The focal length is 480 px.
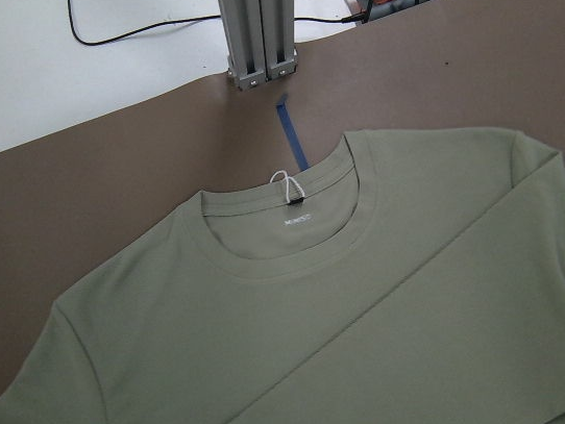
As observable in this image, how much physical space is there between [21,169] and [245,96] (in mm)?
240

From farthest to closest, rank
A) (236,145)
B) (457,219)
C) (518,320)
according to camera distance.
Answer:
(236,145) > (457,219) > (518,320)

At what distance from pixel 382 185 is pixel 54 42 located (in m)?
0.491

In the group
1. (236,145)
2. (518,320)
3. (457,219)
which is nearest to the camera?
(518,320)

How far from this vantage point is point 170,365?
437 millimetres

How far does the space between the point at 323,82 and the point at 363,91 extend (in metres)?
0.043

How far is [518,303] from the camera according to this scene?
43.8 cm

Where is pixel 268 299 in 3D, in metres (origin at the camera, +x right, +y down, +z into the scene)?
(-0.013, 0.082, 0.451)

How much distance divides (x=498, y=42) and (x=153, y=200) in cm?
40.4

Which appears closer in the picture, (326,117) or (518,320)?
(518,320)

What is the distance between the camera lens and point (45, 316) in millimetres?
454

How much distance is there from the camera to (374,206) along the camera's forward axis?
0.472 m

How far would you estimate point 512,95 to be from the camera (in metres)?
0.502

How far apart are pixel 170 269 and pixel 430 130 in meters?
0.295

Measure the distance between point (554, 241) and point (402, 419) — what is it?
0.721 feet

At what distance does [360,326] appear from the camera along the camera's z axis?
0.438m

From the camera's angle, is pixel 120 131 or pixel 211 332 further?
pixel 120 131

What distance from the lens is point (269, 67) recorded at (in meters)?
0.489

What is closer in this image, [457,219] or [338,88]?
[457,219]

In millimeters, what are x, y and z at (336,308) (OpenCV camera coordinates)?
(50, 90, 446)

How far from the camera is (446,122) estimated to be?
496 millimetres

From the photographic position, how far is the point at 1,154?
500 mm

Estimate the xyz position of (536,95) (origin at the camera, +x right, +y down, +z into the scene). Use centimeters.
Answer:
(26.6, -12.2, 50.1)
